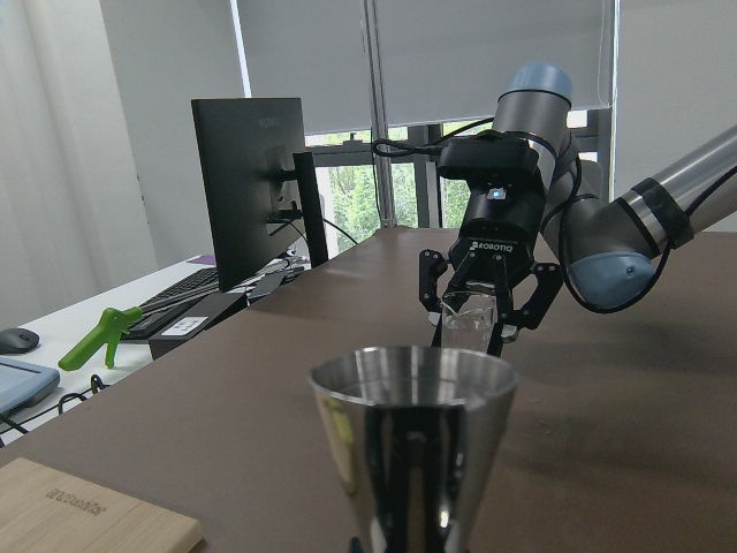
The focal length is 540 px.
Input: What depth would a depth sensor at the camera report for the point at (x=75, y=316) (meters)? Just the number.
Output: 1.29
Input: Distance of the point at (x=75, y=316) relative to the point at (x=118, y=417) (meters)? Just the number.
Output: 0.80
Input: Is the point at (x=613, y=295) more in the foreground than the point at (x=47, y=256)?
Output: yes
Input: I'd like to know which is nearer the camera: the point at (x=118, y=417) or the point at (x=68, y=50).
Output: point at (x=118, y=417)
Input: Okay, the point at (x=605, y=254) versus the point at (x=149, y=219): which one's closer to the camera?
Output: point at (x=605, y=254)
Input: Distance, the point at (x=47, y=256) to the point at (x=613, y=295) (meters)? Just the number.
Output: 2.58
